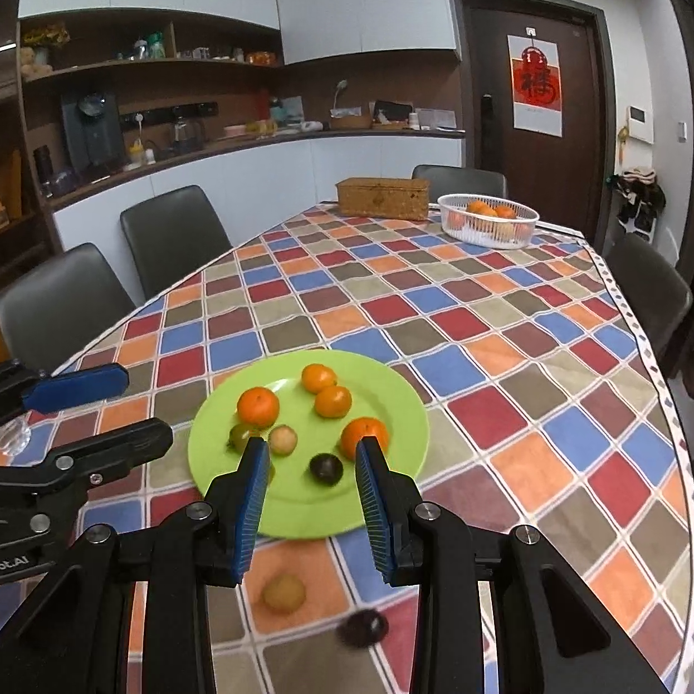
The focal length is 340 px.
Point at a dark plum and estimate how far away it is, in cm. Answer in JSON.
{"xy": [327, 469], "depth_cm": 25.8}
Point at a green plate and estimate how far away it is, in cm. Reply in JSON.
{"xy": [396, 394], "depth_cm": 32.4}
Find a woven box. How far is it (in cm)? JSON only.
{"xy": [384, 198], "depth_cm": 84.5}
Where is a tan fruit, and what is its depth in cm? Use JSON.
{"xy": [285, 592], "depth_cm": 18.2}
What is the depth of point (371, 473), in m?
0.096
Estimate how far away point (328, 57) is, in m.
1.408
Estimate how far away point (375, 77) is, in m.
1.574
